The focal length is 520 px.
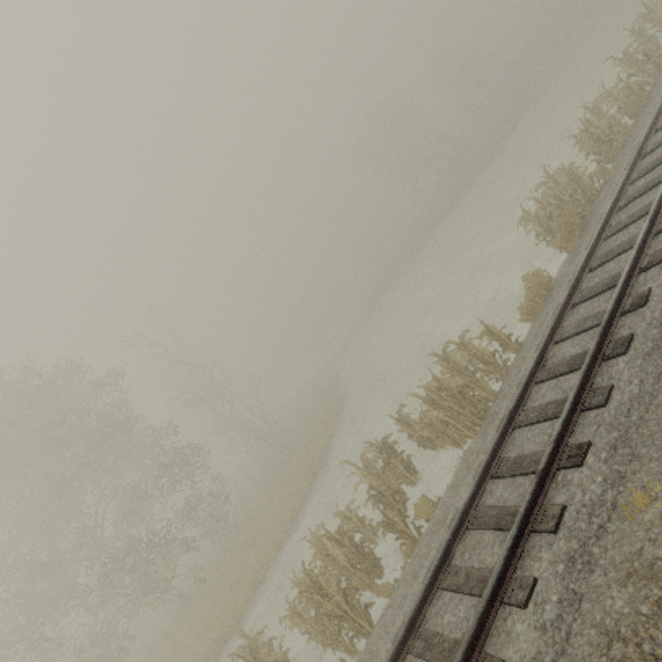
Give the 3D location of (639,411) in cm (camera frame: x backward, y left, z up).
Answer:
(-705, -396, -105)

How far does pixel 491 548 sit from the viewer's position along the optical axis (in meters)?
7.54

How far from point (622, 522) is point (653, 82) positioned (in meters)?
17.1

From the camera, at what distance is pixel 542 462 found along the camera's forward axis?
749 centimetres

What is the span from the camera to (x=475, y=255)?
90.5ft

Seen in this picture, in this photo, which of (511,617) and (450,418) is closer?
(511,617)

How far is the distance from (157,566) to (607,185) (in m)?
21.5

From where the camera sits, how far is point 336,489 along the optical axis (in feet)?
65.0

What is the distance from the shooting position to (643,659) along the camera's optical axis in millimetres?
4904

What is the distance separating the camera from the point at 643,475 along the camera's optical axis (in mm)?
6326

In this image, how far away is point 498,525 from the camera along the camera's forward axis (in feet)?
25.2

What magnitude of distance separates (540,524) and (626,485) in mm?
1202

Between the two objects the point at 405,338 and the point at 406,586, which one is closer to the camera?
the point at 406,586

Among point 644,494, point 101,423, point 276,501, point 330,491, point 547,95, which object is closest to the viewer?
point 644,494

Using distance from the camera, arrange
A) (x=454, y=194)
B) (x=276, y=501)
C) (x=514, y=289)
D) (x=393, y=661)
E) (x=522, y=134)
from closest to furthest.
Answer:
(x=393, y=661) < (x=514, y=289) < (x=276, y=501) < (x=522, y=134) < (x=454, y=194)

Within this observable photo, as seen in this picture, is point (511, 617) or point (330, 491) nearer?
point (511, 617)

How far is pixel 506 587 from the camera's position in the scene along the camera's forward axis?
662 cm

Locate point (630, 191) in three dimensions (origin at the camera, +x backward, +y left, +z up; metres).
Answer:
(-12.19, -6.64, 3.12)
